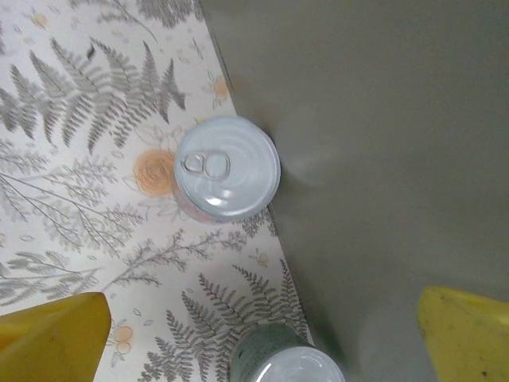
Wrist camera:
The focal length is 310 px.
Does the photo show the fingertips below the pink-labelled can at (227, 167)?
Yes.

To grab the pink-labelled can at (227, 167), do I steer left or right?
From what I can see, left.

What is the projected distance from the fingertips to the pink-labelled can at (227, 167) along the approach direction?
13.2 centimetres or so.

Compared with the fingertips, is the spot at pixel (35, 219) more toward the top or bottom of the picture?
The spot at pixel (35, 219) is nearer the top of the picture than the fingertips.

